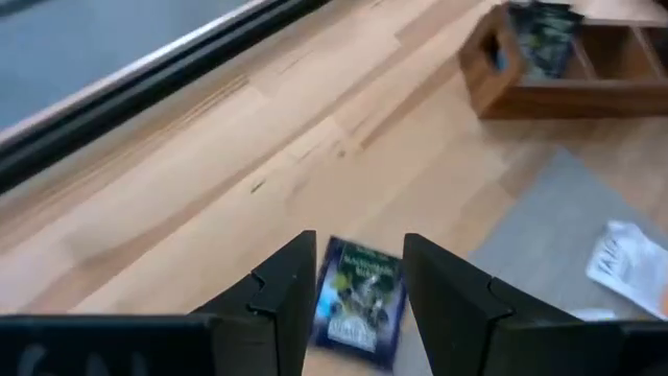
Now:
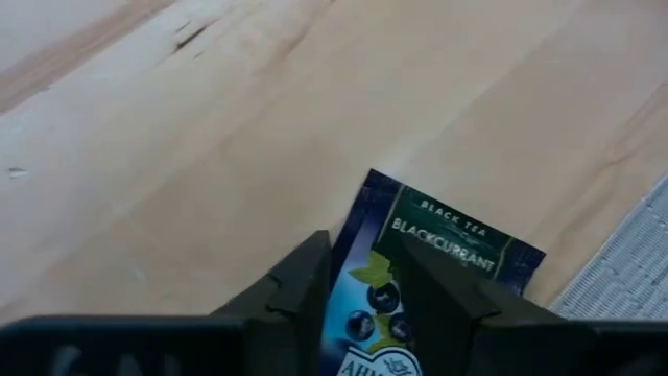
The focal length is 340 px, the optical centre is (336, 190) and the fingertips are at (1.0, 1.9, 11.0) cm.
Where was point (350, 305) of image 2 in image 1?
[330, 300]
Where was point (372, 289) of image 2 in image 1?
[339, 292]
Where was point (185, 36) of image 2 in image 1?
[256, 185]
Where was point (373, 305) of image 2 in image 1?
[341, 298]
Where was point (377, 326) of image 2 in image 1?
[343, 308]
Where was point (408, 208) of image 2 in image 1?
[350, 251]
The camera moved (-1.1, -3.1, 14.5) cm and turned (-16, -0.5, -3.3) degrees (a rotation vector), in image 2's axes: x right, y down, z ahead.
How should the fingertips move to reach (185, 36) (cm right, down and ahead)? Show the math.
Same point in image 1: (256, 185)
Lens distortion: small
Without the rotation = (256, 185) rotated by (16, 0.5, 3.3) degrees = (259, 82)
Shift in x = 259 - 185 = 74 px
Pixels from centre = 259 - 336 = -77 px
Depth = (focal length * move right - pixels from centre * move ahead) / shift = (340 * (-1.1) - (-77) * 14.5) / 74 = (-374 - (-1116.5)) / 74 = 742.5 / 74 = 10.0 cm
Right of the camera = (x - centre x) * depth / focal length = (185 - 336) * 10.0 / 340 = -4.4 cm
Down from the camera = (y - centre y) * depth / focal length = (36 - 190) * 10.0 / 340 = -4.5 cm
From the fingertips = (right, down, depth) - fingertips = (-4.4, -4.5, 10.0) - (1.0, 1.9, 11.0) = (-5.4, -6.4, -1.0) cm
Would the fingertips close on that exact spot? no
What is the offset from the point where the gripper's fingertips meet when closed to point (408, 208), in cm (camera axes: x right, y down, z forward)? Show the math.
Same point in image 1: (350, 251)
Lens distortion: small
Without the rotation = (350, 251) rotated by (16, 0.5, 3.3) degrees = (352, 156)
Shift in x = 352 - 408 = -56 px
Pixels from centre = 352 - 336 = 16 px
Depth = (focal length * move right - pixels from centre * move ahead) / shift = (340 * (-1.1) - 16 * 14.5) / (-56) = (-374 - 232) / (-56) = -606 / (-56) = 10.8 cm
Right of the camera = (x - centre x) * depth / focal length = (408 - 336) * 10.8 / 340 = 2.3 cm
Down from the camera = (y - centre y) * depth / focal length = (208 - 190) * 10.8 / 340 = 0.6 cm
From the fingertips = (right, down, depth) - fingertips = (2.3, 0.6, 10.8) - (1.0, 1.9, 11.0) = (1.3, -1.3, -0.2) cm
Would the fingertips close on that exact spot? maybe
